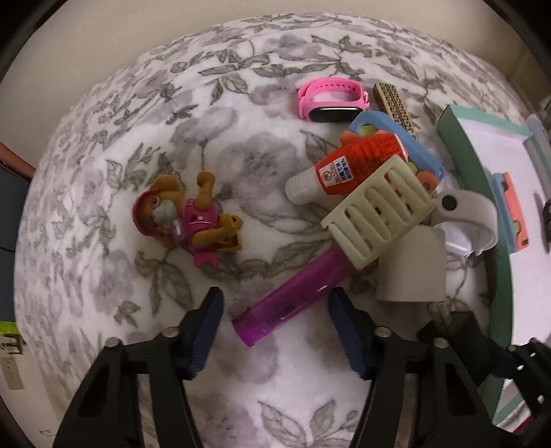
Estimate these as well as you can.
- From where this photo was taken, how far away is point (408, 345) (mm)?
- 65 mm
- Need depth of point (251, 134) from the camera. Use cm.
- 13.7 cm
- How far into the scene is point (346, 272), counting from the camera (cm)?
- 10.1 cm
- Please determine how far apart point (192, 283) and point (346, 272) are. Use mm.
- 88 mm
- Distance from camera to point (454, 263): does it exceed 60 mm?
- Yes
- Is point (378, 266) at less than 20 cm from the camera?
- Yes
